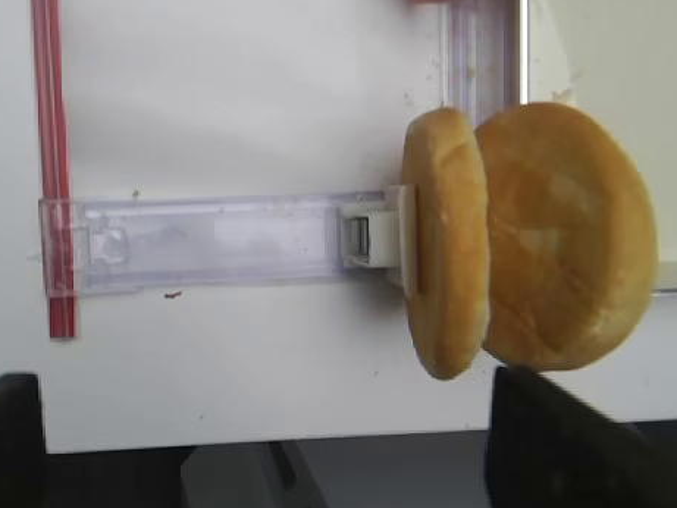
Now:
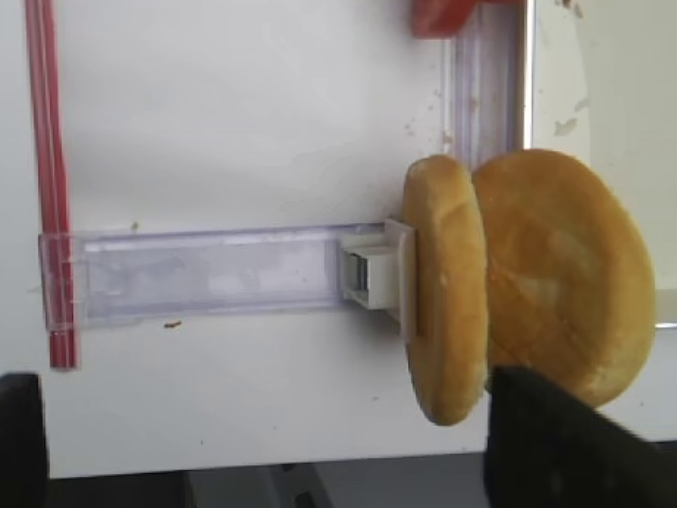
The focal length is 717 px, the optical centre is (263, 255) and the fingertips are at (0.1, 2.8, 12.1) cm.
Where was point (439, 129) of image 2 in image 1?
[438, 100]
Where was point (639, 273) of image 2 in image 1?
[640, 210]
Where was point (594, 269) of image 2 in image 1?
[594, 209]
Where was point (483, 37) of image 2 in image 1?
[478, 7]
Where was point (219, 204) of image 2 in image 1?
[220, 172]
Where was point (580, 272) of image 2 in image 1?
[581, 215]
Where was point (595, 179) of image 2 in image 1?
[593, 123]
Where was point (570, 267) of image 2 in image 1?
[570, 212]
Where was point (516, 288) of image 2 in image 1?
[517, 241]
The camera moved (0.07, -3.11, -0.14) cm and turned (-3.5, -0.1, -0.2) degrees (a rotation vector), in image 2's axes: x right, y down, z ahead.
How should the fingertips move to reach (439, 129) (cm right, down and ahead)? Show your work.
Match in image 1: (438, 100)
Lens distortion: small
With the camera's turn undone = (438, 100) rotated by (3.5, 0.1, 0.2) degrees = (443, 54)
Parallax in y = 54 - 129 = -75 px
Pixels from centre = 54 - 255 = -201 px
Depth = (focal length · move down - pixels from centre · move ahead) / parallax = (717 · (-3.11) - (-201) · (-0.14)) / (-75) = (-2229.87 - 28.14) / (-75) = -2258.01 / (-75) = 30.1 cm
Right of the camera = (x - centre x) · depth / focal length = (439 - 263) · 30.1 / 717 = 7.4 cm
Down from the camera = (y - centre y) · depth / focal length = (129 - 255) · 30.1 / 717 = -5.3 cm
Offset = (right, down, depth) - fingertips = (7.4, -5.3, 30.1) - (0.1, 2.8, 12.1) = (7.3, -8.1, 18.0) cm
Between the fingers? no
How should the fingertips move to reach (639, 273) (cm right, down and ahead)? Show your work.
Match in image 1: (640, 210)
Lens distortion: small
With the camera's turn undone = (640, 210) rotated by (3.5, 0.1, 0.2) degrees = (644, 167)
Parallax in y = 167 - 273 = -106 px
Pixels from centre = 167 - 255 = -88 px
Depth = (focal length · move down - pixels from centre · move ahead) / parallax = (717 · (-3.11) - (-88) · (-0.14)) / (-106) = (-2229.87 - 12.32) / (-106) = -2242.19 / (-106) = 21.2 cm
Right of the camera ≈ 11.0 cm
Down from the camera ≈ 0.5 cm
Offset = (right, down, depth) - fingertips = (11.0, 0.5, 21.2) - (0.1, 2.8, 12.1) = (10.9, -2.3, 9.1) cm
Between the fingers? no
